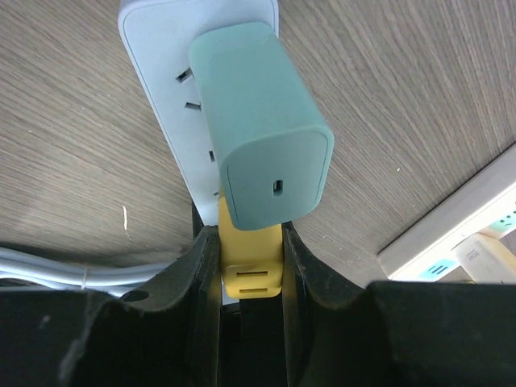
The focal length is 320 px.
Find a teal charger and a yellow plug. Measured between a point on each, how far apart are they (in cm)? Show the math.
Teal charger: at (271, 135), depth ~ 7.9 cm
Yellow plug: at (251, 254), depth ~ 12.4 cm
Difference in the image plane ~ 3.9 cm
Depth difference = 12.4 - 7.9 = 4.5 cm
Straight-line distance = sqrt(difference in the image plane**2 + depth difference**2) = sqrt(3.9**2 + 4.5**2) = 6.0 cm
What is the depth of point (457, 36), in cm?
17.5
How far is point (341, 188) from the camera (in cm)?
24.5
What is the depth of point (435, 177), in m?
0.264
